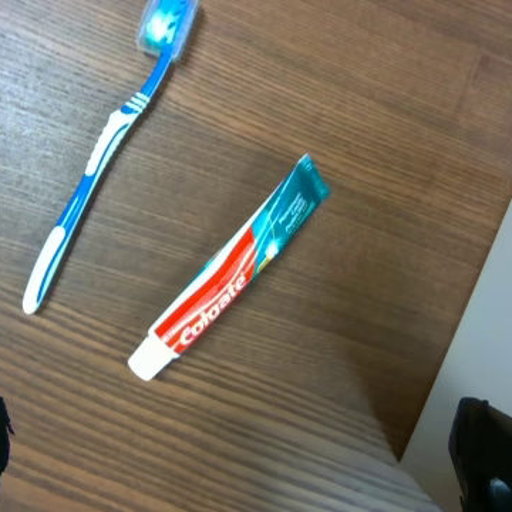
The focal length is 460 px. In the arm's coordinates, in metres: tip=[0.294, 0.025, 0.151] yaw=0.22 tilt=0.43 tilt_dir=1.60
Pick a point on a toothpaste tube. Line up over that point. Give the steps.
Toothpaste tube: at (233, 268)
Where the gripper would land: (206, 312)
Offset right in the picture ≈ 0.013 m
Offset up in the picture ≈ 0.023 m
Picture right, in the arm's axes = (cos(yaw), sin(yaw)) = (cos(0.22), sin(0.22)) = (0.976, 0.218)
Picture up, in the arm's axes = (-sin(yaw), cos(yaw)) = (-0.218, 0.976)
Move = offset right * picture right + offset up * picture up = 0.013 * (0.976, 0.218) + 0.023 * (-0.218, 0.976) = (0.008, 0.025) m
Goal = tip + move = (0.294, 0.025) + (0.008, 0.025) = (0.302, 0.050) m
Distance to move = sqrt(0.008^2 + 0.025^2) = 0.026 m
Lined up before the move (within 0.02 m)? 0.026 >= 0.02, so no
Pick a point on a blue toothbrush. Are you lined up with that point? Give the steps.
Blue toothbrush: at (167, 22)
Where the gripper would land: (206, 312)
Offset right in the picture ≈ -0.021 m
Offset up in the picture ≈ 0.147 m
Picture right, in the arm's axes = (cos(yaw), sin(yaw)) = (cos(0.22), sin(0.22)) = (0.976, 0.218)
Picture up, in the arm's axes = (-sin(yaw), cos(yaw)) = (-0.218, 0.976)
Move = offset right * picture right + offset up * picture up = -0.021 * (0.976, 0.218) + 0.147 * (-0.218, 0.976) = (-0.053, 0.139) m
Goal = tip + move = (0.294, 0.025) + (-0.053, 0.139) = (0.241, 0.164) m
Distance to move = sqrt((-0.053)^2 + 0.139^2) = 0.149 m
Lined up (within 0.02 m)? 0.149 >= 0.02, so no
